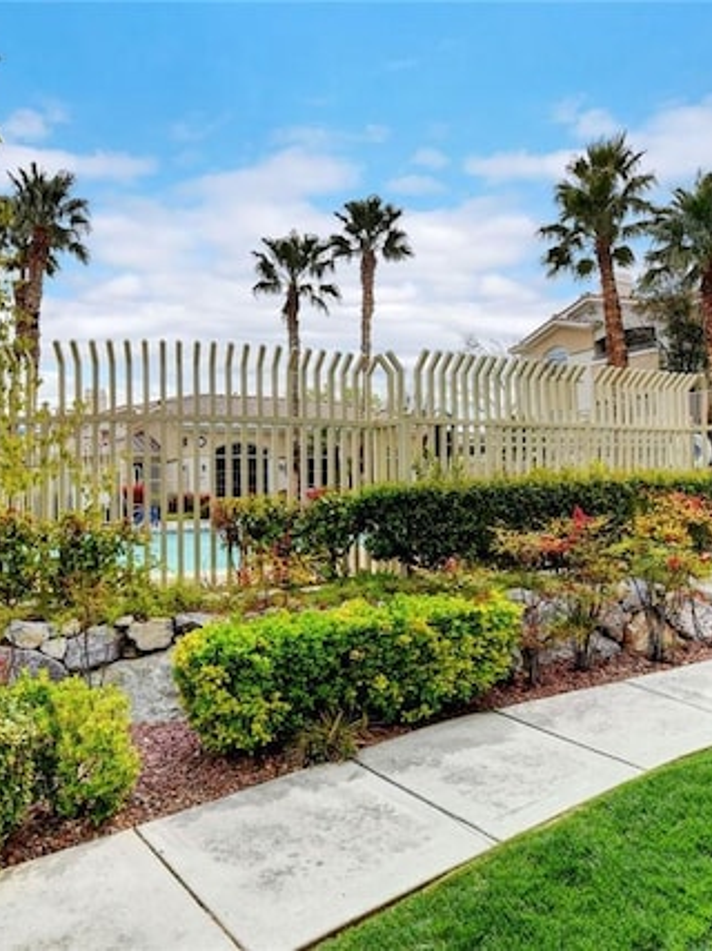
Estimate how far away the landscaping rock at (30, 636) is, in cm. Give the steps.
Opposite edges: (4, 633), (50, 635)
True size ≈ 37.5 cm
Size in pixels = √((50 - 4)² + (635 - 633)²) = 46 px
Focal length ≈ 700 px
Depth = focal length × true size / size in pixels = 700 × 37.5 / 46 = 570.7 cm
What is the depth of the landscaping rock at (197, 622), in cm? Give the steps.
Opposite edges: (175, 632), (217, 614)
True size ≈ 39.3 cm
Size in pixels = √((217 - 175)² + (632 - 614)²) = 46 px
Depth = focal length × true size / size in pixels = 700 × 39.3 / 46 = 598.0 cm
